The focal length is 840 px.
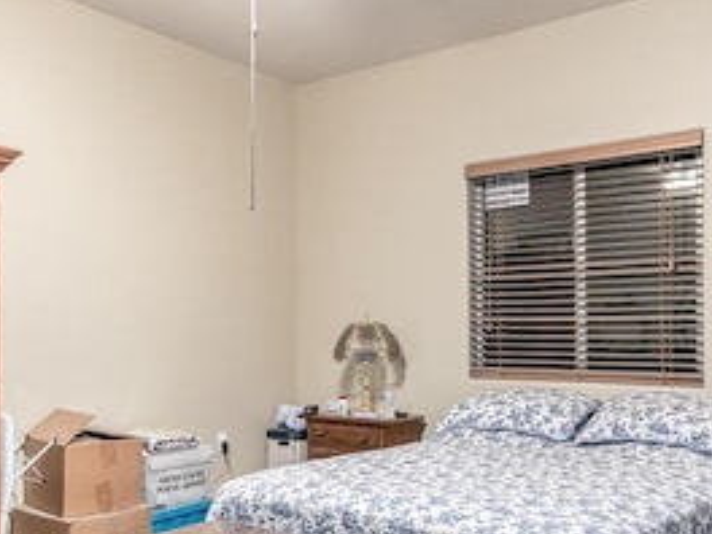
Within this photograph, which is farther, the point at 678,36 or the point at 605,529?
the point at 678,36

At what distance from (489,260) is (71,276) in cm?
225

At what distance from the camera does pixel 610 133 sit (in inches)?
171

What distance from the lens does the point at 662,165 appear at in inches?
166

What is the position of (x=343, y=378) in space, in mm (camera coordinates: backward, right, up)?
(-5156, -87, -702)

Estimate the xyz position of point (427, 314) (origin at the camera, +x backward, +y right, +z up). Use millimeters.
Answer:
(-4889, 401, -284)

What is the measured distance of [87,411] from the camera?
400 cm

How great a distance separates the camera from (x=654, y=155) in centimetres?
421

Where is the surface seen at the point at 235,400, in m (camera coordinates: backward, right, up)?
(-4.88, -0.72, -0.80)

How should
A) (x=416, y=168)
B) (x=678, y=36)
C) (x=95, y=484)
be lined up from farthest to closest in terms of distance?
(x=416, y=168), (x=678, y=36), (x=95, y=484)

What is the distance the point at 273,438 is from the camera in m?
4.92

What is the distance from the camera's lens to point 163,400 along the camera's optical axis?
442 cm

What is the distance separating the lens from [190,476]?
158 inches

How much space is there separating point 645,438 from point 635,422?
92 millimetres

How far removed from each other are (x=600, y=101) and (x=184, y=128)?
86.5 inches

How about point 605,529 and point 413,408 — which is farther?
point 413,408

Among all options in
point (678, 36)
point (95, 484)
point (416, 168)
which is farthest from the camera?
point (416, 168)

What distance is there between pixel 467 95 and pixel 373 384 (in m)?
1.75

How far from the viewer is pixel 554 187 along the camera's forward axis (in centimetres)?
451

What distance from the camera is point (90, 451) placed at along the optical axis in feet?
11.3

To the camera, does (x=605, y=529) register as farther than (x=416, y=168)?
No

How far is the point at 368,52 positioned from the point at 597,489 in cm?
304

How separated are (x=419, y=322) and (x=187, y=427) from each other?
4.82 feet
